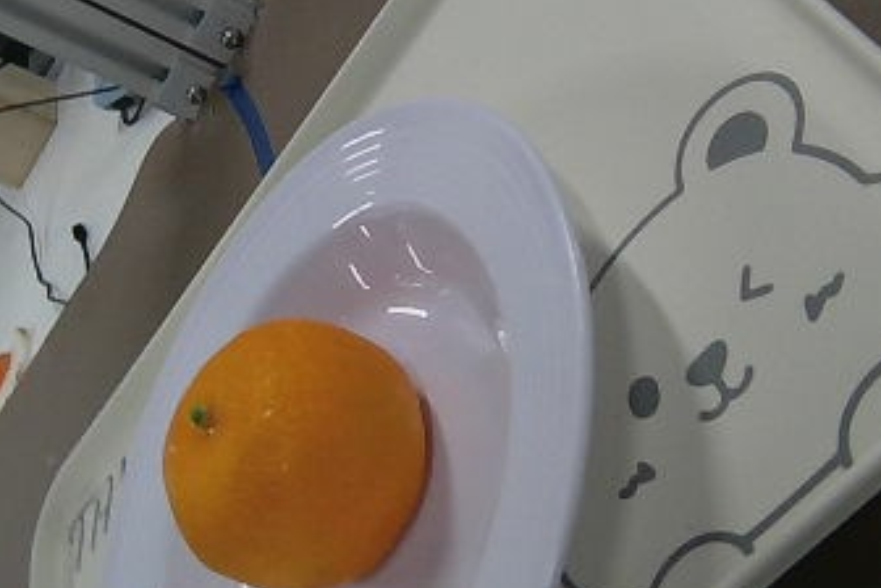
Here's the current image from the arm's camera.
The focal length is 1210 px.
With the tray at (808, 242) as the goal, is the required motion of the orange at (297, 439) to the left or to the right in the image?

Right.

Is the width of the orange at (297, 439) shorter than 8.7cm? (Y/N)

Y.

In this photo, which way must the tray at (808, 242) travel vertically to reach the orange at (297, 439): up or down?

Down.

